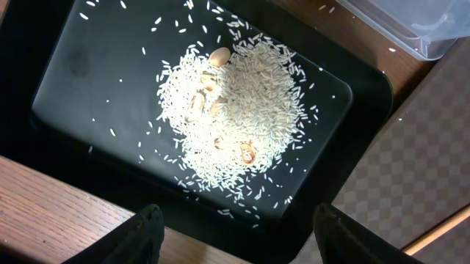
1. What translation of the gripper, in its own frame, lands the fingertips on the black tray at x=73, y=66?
5.3 inches left / 1.4 inches up / 5.1 inches forward
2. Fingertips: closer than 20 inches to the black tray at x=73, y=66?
yep
